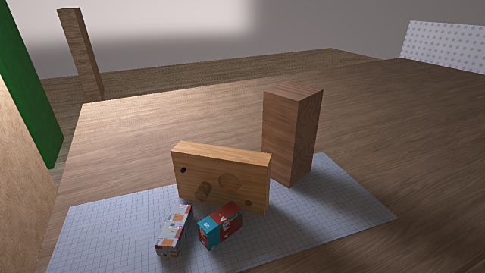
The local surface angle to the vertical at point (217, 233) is 0 deg.
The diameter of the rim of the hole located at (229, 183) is 45 mm.
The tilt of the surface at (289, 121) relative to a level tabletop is 90 deg.
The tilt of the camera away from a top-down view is 60 deg.
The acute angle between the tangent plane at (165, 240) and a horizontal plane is 0 deg.
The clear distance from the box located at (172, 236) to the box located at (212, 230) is 26 mm.
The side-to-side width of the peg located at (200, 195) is 24 mm.
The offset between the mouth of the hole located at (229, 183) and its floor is 9 mm.
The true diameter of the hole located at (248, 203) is 15 mm.
